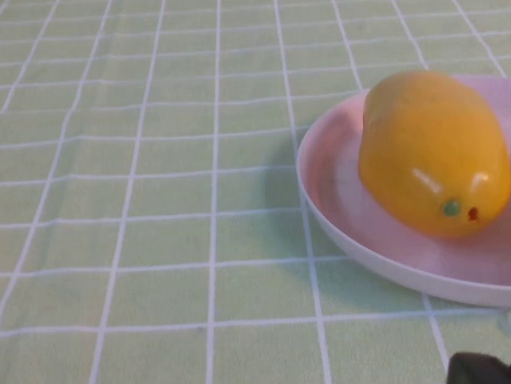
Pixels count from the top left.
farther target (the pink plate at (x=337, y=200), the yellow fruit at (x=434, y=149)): The pink plate
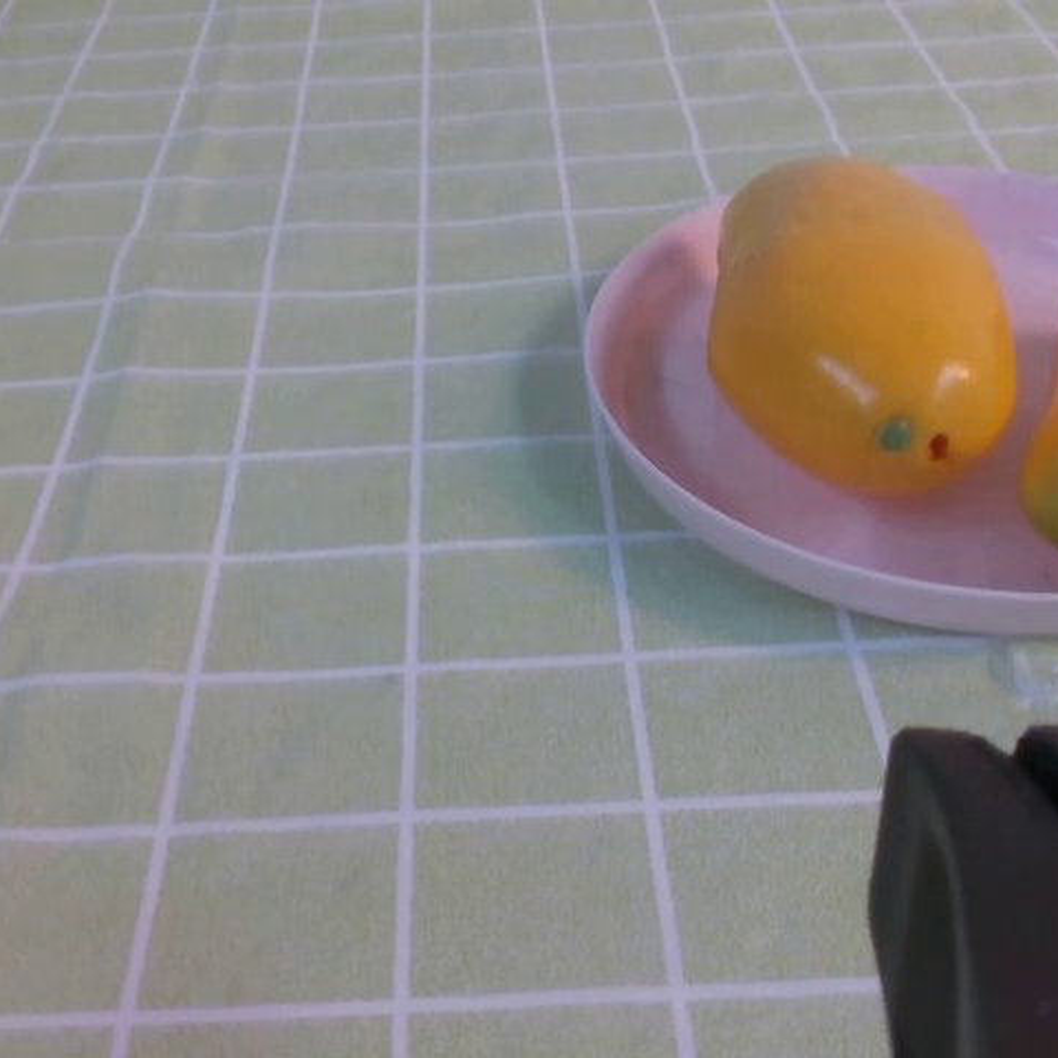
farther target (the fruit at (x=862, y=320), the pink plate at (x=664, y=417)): The pink plate
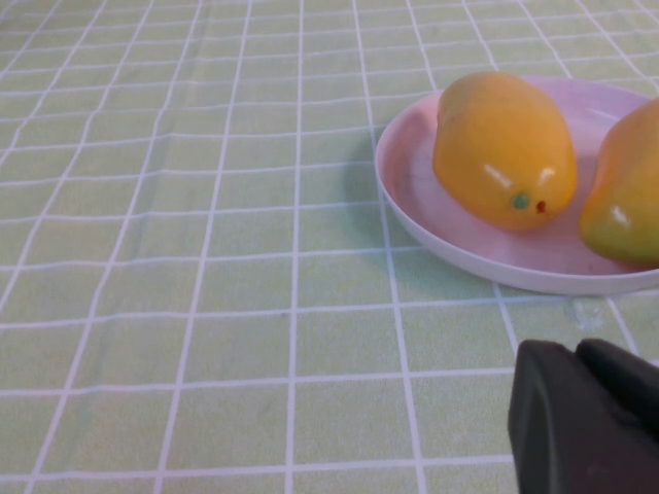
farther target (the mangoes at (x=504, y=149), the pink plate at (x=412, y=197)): The pink plate
